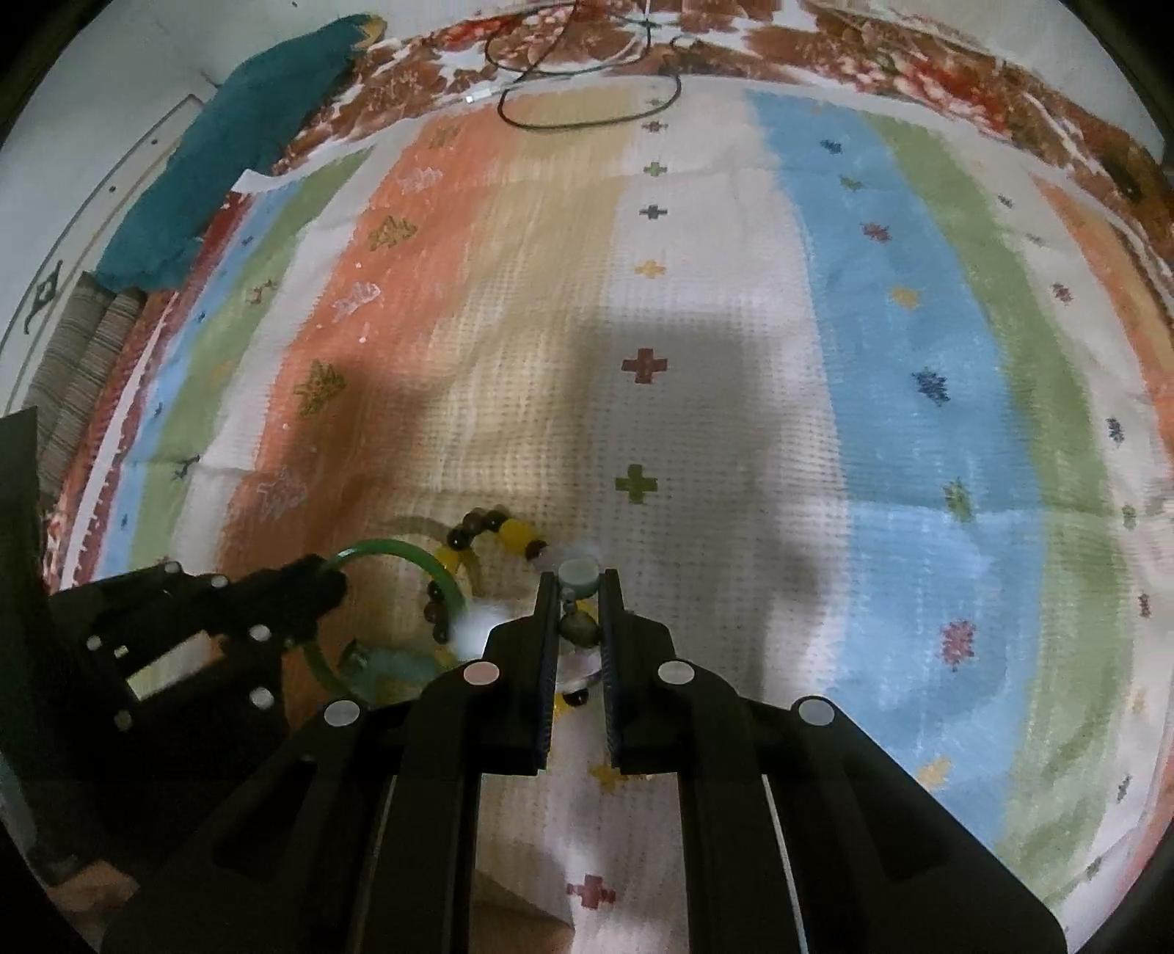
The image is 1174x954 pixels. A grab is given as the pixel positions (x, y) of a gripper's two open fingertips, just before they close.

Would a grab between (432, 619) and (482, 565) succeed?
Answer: No

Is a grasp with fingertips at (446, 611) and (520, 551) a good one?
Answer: No

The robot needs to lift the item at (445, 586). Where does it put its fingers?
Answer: [[415, 601], [474, 558]]

